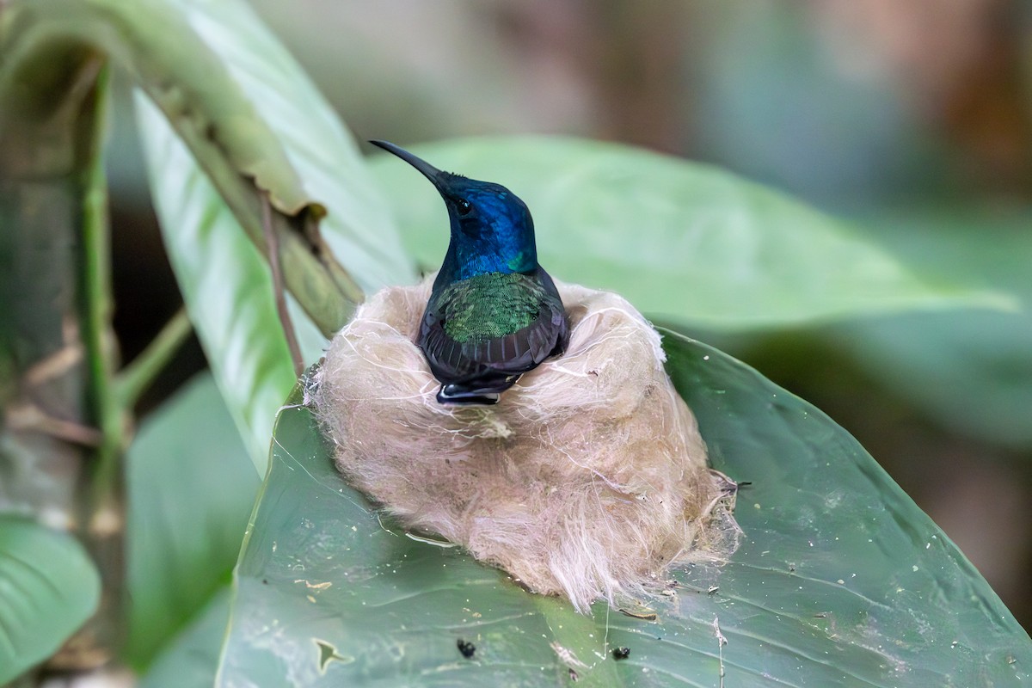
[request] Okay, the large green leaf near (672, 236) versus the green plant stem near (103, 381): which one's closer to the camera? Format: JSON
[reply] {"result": "green plant stem"}
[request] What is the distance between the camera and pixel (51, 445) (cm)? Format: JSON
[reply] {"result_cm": 27.8}
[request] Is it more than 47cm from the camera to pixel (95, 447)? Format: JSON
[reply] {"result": false}
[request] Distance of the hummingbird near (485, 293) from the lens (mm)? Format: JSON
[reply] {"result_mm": 244}
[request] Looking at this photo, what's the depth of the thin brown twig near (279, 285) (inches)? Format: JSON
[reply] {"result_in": 8.5}
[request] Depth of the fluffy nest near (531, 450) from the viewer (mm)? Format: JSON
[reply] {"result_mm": 225}
